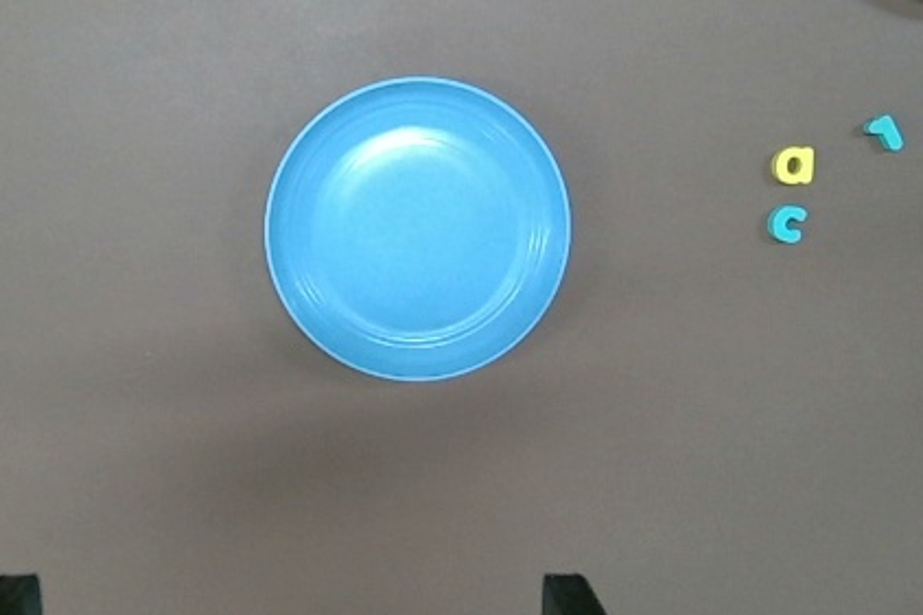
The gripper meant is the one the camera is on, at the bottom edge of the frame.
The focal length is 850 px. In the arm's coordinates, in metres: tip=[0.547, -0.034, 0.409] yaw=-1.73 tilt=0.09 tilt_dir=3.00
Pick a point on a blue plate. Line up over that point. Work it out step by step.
Blue plate: at (416, 224)
Where the gripper would land: (331, 256)
Offset right in the image ≈ 0.057 m
Offset up in the image ≈ 0.020 m
Image right, in the arm's axes = (cos(yaw), sin(yaw)) = (cos(-1.73), sin(-1.73)) = (-0.159, -0.987)
Image up, in the arm's axes = (-sin(yaw), cos(yaw)) = (0.987, -0.159)
Move = offset right × image right + offset up × image up = 0.057 × (-0.159, -0.987) + 0.020 × (0.987, -0.159) = (0.011, -0.059) m
New position = tip + move = (0.547, -0.034) + (0.011, -0.059) = (0.558, -0.093) m
Distance to move = √(0.011² + (-0.059)²) = 0.060 m
Lined up already (within 0.02 m)? 0.060 ≥ 0.02, so no
